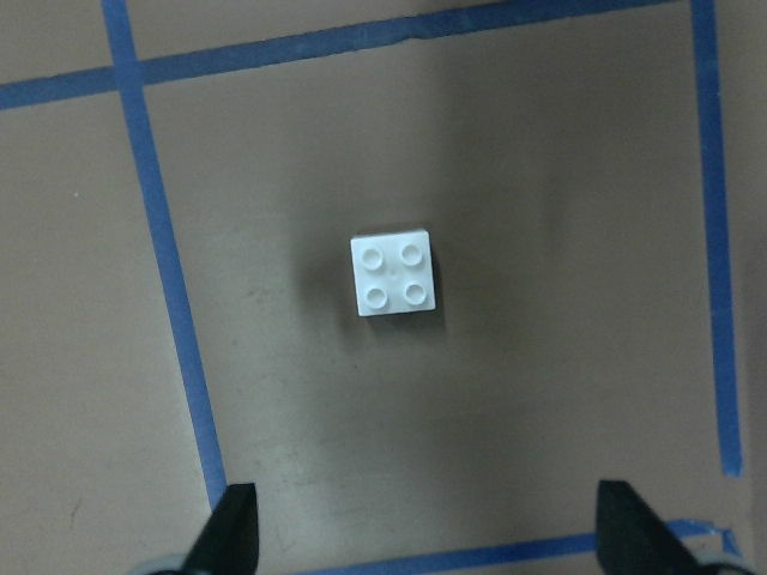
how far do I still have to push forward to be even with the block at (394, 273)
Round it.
0.07 m
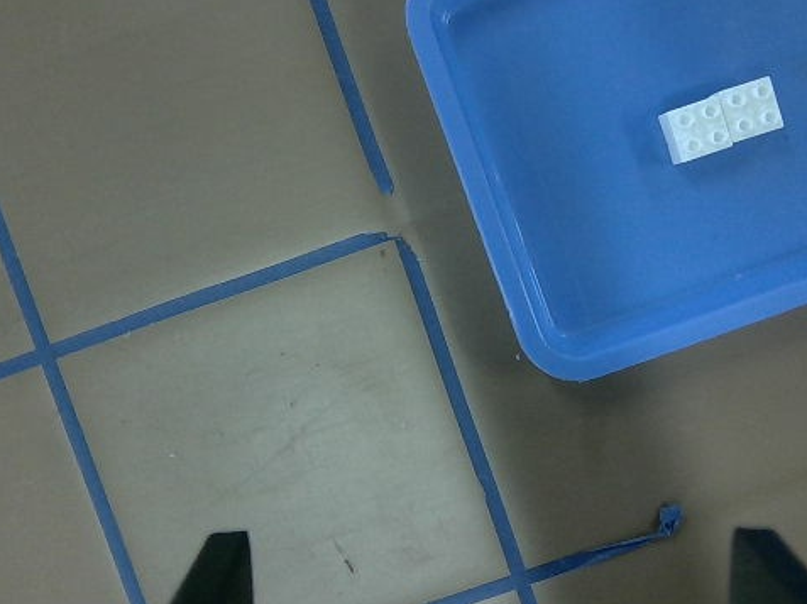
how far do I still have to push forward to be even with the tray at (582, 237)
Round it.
0.34 m
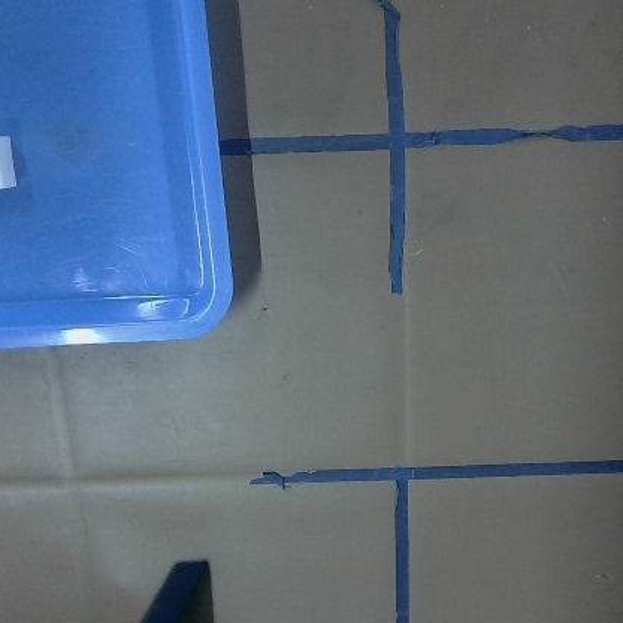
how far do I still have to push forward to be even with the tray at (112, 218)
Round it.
0.32 m
